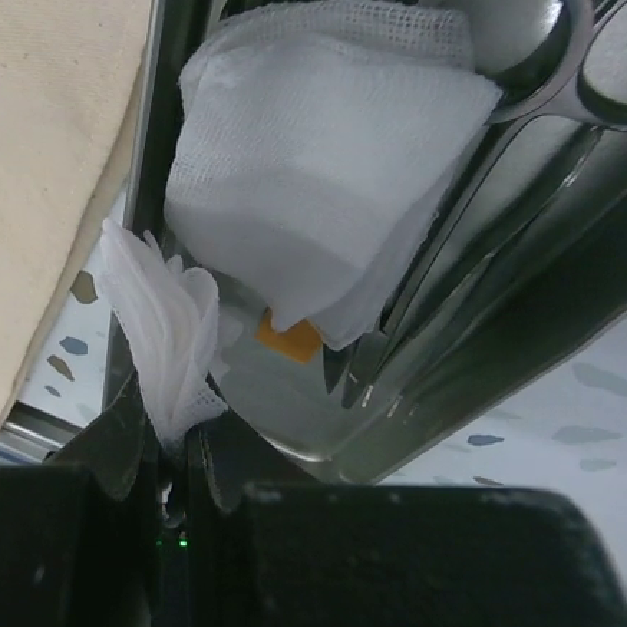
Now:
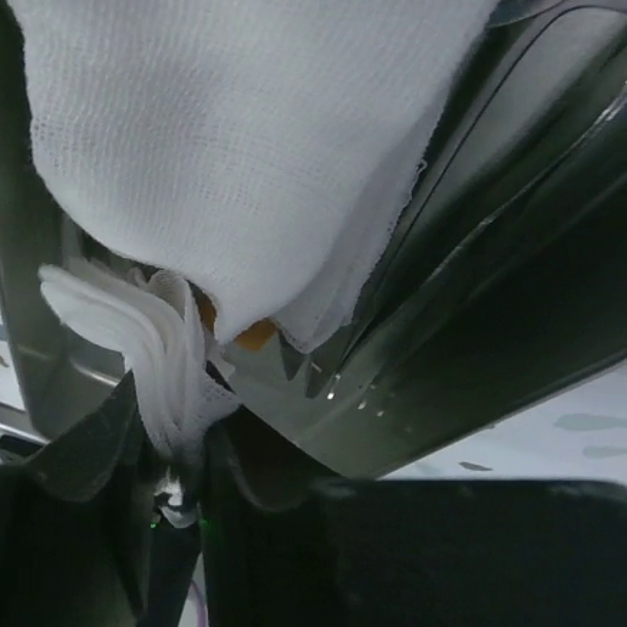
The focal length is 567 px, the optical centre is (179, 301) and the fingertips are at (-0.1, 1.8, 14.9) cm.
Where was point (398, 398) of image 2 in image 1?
[422, 403]
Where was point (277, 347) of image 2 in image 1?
[321, 360]
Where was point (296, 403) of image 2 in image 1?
[333, 415]
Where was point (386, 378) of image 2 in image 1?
[412, 388]
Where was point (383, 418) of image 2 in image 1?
[409, 421]
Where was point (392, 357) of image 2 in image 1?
[418, 370]
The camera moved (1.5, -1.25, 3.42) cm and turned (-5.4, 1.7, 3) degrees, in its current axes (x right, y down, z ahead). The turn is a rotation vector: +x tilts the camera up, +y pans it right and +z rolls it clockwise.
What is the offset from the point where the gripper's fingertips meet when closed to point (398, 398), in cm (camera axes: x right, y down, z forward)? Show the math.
Same point in image 1: (422, 403)
Lens distortion: small
With the camera's turn undone = (422, 403) rotated by (5.4, -1.7, -3) degrees = (403, 336)
Parallax in y = 336 - 398 = -62 px
Pixels from centre = 336 - 301 = 35 px
Depth = (focal length * move down - pixels from centre * move ahead) / parallax = (567 * (-1.25) - 35 * 3.42) / (-62) = (-708.75 - 119.7) / (-62) = -828.45 / (-62) = 13.4 cm
Right of the camera = (x - centre x) * depth / focal length = (398 - 179) * 13.4 / 567 = 5.2 cm
Down from the camera = (y - centre y) * depth / focal length = (398 - 301) * 13.4 / 567 = 2.3 cm
From the fingertips = (right, down, depth) - fingertips = (5.2, 2.3, 13.4) - (-0.1, 1.8, 14.9) = (5.3, 0.5, -1.5) cm
Between the fingers? no
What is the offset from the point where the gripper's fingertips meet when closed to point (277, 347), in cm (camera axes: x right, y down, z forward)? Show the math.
Same point in image 1: (321, 360)
Lens distortion: small
With the camera's turn undone = (321, 360) rotated by (5.4, -1.7, -3) degrees = (304, 299)
Parallax in y = 299 - 347 = -48 px
Pixels from centre = 299 - 301 = -2 px
Depth = (focal length * move down - pixels from centre * move ahead) / parallax = (567 * (-1.25) - (-2) * 3.42) / (-48) = (-708.75 - (-6.84)) / (-48) = -701.91 / (-48) = 14.6 cm
Right of the camera = (x - centre x) * depth / focal length = (277 - 179) * 14.6 / 567 = 2.5 cm
Down from the camera = (y - centre y) * depth / focal length = (347 - 301) * 14.6 / 567 = 1.2 cm
From the fingertips = (right, down, depth) - fingertips = (2.5, 1.2, 14.6) - (-0.1, 1.8, 14.9) = (2.6, -0.6, -0.3) cm
Between the fingers? maybe
